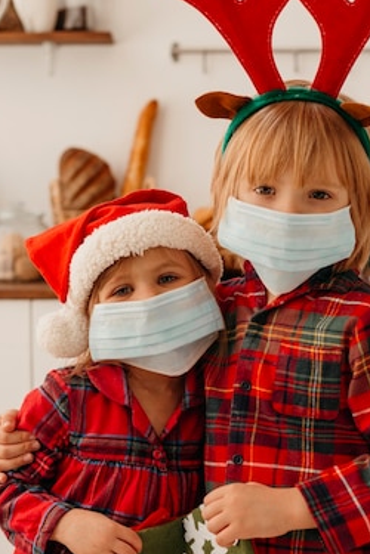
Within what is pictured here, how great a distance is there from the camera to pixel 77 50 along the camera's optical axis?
290 cm

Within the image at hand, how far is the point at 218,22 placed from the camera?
1.32 m

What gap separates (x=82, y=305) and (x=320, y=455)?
33cm

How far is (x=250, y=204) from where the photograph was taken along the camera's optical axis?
4.09 ft

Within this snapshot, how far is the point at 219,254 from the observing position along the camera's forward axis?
4.62ft

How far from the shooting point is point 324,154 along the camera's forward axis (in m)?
1.23

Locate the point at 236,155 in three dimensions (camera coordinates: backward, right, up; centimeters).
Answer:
(-128, 6, 14)

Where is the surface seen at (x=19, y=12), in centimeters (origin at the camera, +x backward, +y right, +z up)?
(-276, -40, 64)

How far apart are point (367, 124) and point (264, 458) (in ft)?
1.32

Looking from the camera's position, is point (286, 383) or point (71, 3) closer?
point (286, 383)

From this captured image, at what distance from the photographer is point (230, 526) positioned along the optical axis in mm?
1166

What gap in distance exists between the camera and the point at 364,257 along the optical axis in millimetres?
1308

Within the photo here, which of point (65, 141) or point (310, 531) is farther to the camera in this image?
point (65, 141)

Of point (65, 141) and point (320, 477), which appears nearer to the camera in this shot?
point (320, 477)

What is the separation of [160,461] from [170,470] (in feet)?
0.07

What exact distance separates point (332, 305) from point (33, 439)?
39 cm

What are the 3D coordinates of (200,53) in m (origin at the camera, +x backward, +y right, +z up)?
(-2.87, 0.04, 0.57)

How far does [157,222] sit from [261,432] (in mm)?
267

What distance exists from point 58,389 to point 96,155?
5.28 ft

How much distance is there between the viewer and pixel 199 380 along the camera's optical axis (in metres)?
1.34

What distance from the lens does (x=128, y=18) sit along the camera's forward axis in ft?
9.49
